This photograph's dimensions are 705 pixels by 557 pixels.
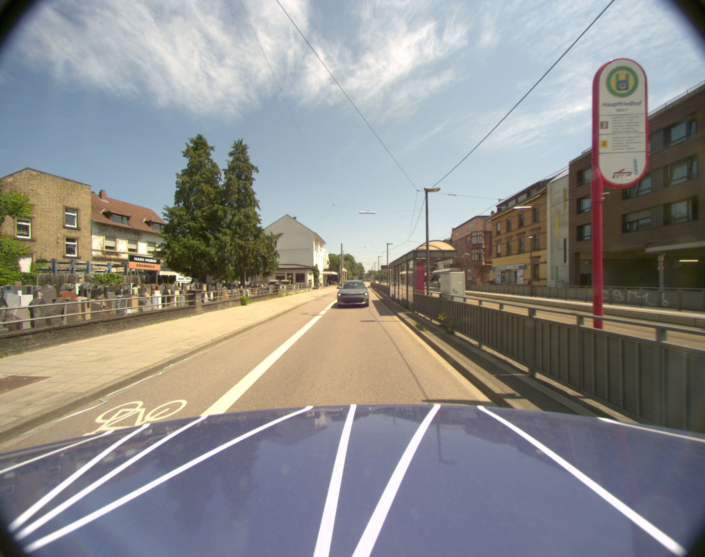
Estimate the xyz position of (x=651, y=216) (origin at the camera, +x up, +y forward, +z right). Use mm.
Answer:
(5114, 19644, 23583)

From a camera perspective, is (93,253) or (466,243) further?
(466,243)

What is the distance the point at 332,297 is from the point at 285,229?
2772 centimetres

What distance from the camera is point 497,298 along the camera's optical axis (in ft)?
66.8

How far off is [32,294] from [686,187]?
38781mm

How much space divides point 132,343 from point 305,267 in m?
34.3

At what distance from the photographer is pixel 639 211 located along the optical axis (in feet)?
67.3

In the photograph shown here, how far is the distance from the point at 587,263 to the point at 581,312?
66.5ft

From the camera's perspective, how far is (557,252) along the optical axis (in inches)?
1162

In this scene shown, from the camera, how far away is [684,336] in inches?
297

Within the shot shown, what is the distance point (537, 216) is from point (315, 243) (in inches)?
1370

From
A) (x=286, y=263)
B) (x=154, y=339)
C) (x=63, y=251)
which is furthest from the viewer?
(x=286, y=263)

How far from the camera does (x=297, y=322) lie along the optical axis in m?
10.3

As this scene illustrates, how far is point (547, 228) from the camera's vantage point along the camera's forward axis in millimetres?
30921

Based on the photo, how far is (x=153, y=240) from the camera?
111ft

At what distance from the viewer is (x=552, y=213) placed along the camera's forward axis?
30221 mm

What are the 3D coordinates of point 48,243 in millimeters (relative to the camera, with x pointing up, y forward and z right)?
(3730, 24133, -29830)

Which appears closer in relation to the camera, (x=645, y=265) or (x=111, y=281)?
(x=111, y=281)

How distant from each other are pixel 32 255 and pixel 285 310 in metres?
28.6

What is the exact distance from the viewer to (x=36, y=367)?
461cm

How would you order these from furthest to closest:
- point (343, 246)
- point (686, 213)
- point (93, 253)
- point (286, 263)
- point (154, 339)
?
point (343, 246), point (286, 263), point (93, 253), point (686, 213), point (154, 339)

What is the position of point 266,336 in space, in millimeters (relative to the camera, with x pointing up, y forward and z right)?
(-1721, 7774, -2731)
